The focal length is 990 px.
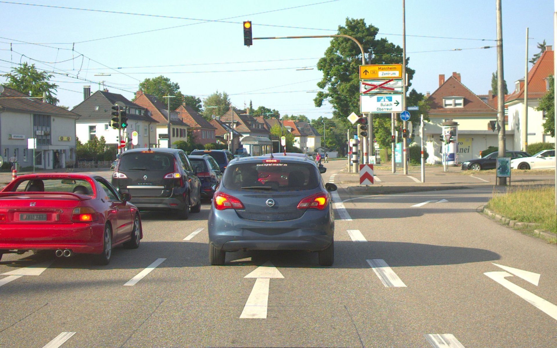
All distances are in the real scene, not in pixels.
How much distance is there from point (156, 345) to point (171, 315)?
1413 millimetres

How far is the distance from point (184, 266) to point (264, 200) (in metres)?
1.47

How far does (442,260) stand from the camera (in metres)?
14.3

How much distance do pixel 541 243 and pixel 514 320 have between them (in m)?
8.34

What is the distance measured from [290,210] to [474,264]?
289 centimetres

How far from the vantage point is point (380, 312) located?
9.60 meters

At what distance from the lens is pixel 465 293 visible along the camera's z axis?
1092 cm

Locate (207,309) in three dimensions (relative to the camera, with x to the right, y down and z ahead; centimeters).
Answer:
(-67, 133, 962)

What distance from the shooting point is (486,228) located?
798 inches

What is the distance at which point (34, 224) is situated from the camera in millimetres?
12547

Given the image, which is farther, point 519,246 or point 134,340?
point 519,246

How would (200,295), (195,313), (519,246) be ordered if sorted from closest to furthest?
(195,313)
(200,295)
(519,246)

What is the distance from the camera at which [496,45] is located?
1747 inches

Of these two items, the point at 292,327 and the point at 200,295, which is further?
the point at 200,295

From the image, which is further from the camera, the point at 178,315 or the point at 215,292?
the point at 215,292

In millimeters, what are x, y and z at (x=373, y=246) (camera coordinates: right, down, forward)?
(1585, 1241, 16269)

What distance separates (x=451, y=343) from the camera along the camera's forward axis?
802 centimetres

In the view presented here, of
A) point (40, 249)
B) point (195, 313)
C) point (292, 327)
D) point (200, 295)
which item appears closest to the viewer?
point (292, 327)

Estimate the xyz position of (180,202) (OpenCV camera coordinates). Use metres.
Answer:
(-2.14, 0.72, 22.15)

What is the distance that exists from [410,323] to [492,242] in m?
8.69

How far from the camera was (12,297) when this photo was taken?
1037 cm

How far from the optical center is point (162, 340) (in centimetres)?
815

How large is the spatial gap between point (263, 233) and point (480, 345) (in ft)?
17.7
